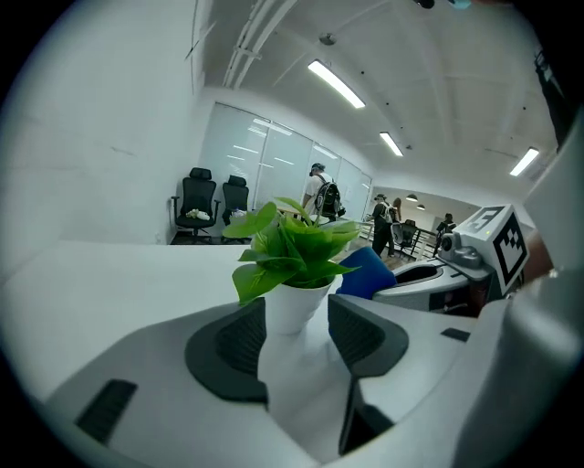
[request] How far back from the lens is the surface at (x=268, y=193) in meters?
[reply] The distance between the lens and the surface at (x=268, y=193) is 2.65 m.
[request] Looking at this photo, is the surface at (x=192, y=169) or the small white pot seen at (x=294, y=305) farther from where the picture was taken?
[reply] Comparing the surface at (x=192, y=169) with the small white pot seen at (x=294, y=305), the object at greater depth is the surface at (x=192, y=169).
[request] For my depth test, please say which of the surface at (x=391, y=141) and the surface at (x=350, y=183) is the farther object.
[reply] In terms of distance to the camera, between the surface at (x=391, y=141) and the surface at (x=350, y=183) the larger belongs to the surface at (x=350, y=183).
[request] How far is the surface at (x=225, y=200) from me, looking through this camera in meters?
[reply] Measured from the camera, the surface at (x=225, y=200) is 2.02 m away.
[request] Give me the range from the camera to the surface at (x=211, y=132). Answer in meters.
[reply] The surface at (x=211, y=132) has a depth from the camera of 1.73 m.
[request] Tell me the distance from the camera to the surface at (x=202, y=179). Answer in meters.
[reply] The surface at (x=202, y=179) appears at a camera distance of 1.83 m.
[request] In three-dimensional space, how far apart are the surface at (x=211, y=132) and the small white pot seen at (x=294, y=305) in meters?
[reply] The actual distance between the surface at (x=211, y=132) and the small white pot seen at (x=294, y=305) is close to 2.65 m.
